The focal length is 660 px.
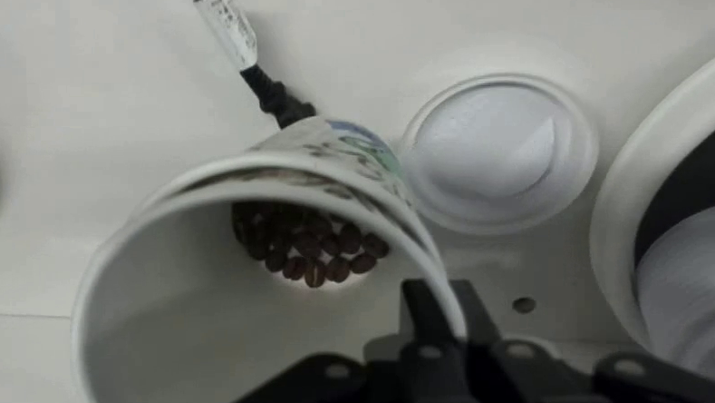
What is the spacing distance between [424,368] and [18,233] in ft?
1.108

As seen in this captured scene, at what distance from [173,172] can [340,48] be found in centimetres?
11.5

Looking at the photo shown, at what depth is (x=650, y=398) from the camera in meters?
0.114

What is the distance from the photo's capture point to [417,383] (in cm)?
11.5

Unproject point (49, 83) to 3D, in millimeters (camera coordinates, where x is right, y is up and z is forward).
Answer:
(-151, 58, 320)

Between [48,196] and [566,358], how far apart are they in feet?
1.045

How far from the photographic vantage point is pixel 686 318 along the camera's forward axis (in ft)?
0.964

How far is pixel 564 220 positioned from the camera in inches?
13.93

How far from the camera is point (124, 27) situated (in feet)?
0.986

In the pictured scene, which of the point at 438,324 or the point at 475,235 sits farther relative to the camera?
the point at 475,235

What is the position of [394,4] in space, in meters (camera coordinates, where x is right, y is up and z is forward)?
(0.015, 0.083, 0.288)

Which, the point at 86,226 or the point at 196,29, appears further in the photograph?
the point at 86,226

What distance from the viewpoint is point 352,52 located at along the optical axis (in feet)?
0.991

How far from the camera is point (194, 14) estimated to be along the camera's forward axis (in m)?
0.295

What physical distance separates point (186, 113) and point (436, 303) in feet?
0.700

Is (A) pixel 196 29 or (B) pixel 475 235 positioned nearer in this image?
(A) pixel 196 29

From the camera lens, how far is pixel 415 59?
0.993 feet
